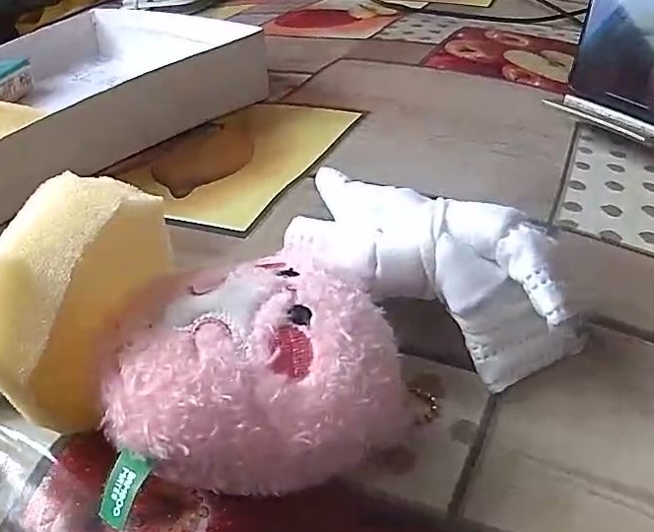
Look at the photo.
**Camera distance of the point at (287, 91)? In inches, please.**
13.6 in, roughly.

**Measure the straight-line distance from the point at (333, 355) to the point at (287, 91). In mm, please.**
Around 255 mm.

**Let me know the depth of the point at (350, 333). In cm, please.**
I'd say 12.6 cm.

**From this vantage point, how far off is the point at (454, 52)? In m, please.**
I'd say 0.390 m.

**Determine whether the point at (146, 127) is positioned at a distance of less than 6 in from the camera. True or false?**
false

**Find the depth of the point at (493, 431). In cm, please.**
I'd say 14.7 cm.

